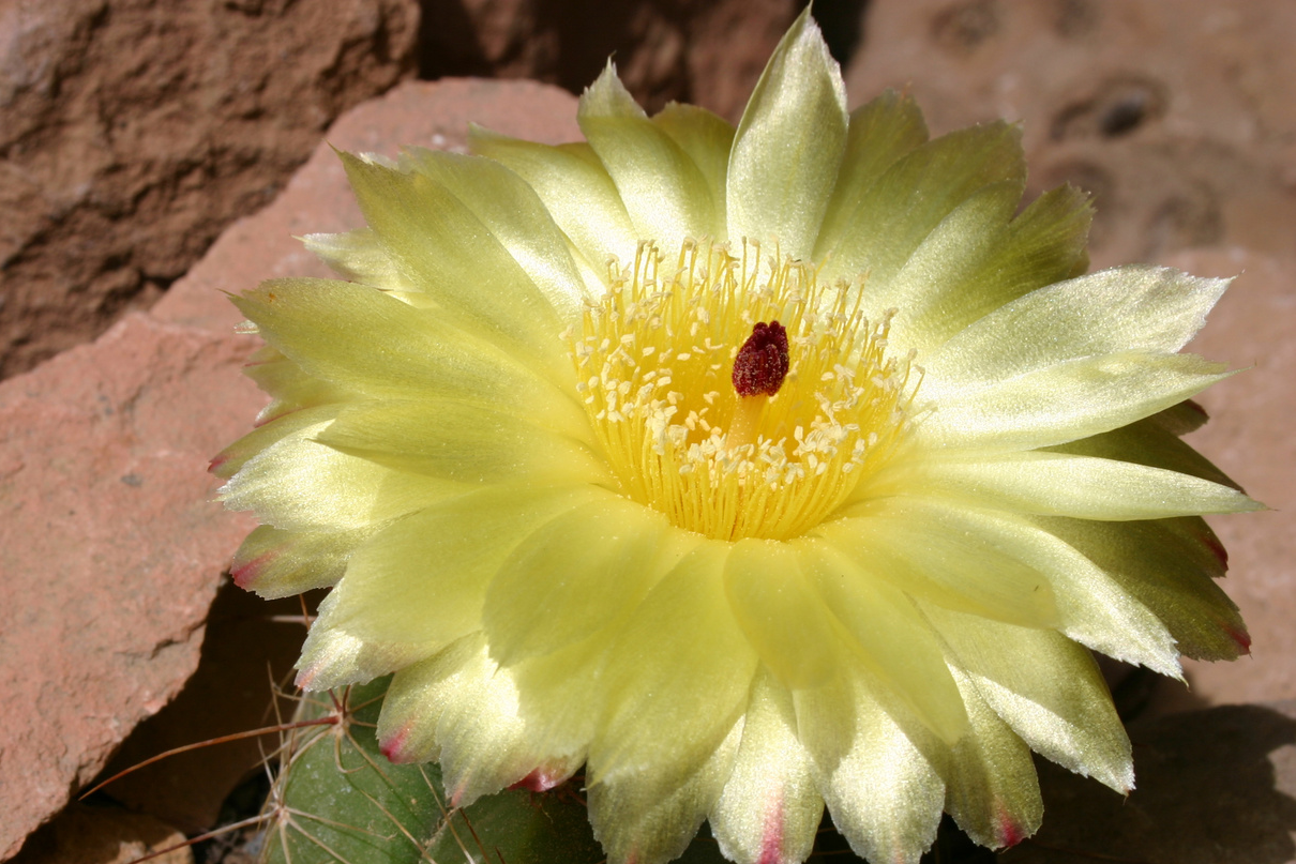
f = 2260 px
Prompt: Estimate the flower center's real width, not how big it looks in the image. Answer in mm. Just the number.
Response: 27

Prompt: What's the distance from my viewpoint to the yellow cactus flower? Answer in mm. Just the number.
Response: 173

Prompt: In the real world, how wide is the yellow cactus flower? Answer in mm. Just the number.
Response: 74

Prompt: How far does the flower petal at [1067, 487] lie from the point of view of this shot? Answer in mm. Just the number.
Response: 166

